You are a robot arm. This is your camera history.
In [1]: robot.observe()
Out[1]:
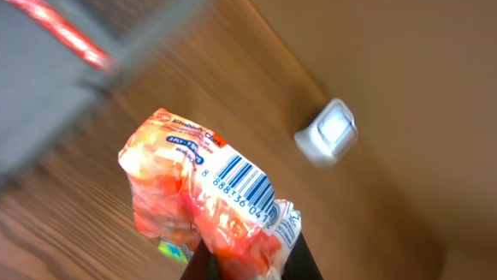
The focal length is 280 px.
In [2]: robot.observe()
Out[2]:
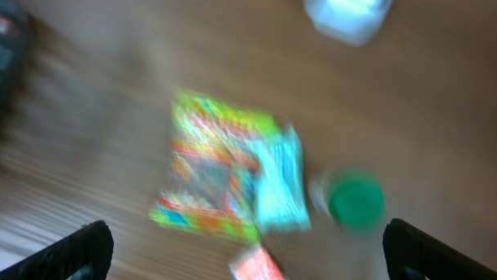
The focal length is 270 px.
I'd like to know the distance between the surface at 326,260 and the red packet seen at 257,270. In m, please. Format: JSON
{"answer_m": 0.109}
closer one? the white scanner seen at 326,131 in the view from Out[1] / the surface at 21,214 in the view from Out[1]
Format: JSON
{"answer": "surface at 21,214 in the view from Out[1]"}
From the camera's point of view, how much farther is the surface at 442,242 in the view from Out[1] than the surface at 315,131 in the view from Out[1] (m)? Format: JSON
{"answer_m": 0.278}
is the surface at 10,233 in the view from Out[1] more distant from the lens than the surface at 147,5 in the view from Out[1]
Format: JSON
{"answer": false}
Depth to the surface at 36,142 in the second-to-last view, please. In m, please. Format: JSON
{"answer_m": 0.418}
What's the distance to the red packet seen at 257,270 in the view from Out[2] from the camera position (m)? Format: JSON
{"answer_m": 0.345}
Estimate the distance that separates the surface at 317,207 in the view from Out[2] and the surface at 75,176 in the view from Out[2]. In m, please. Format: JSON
{"answer_m": 0.345}
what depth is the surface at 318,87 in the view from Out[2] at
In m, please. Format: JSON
{"answer_m": 0.411}
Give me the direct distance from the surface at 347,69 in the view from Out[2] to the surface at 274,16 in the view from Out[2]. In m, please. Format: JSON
{"answer_m": 0.143}
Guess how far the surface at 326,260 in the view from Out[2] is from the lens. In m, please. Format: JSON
{"answer_m": 0.382}
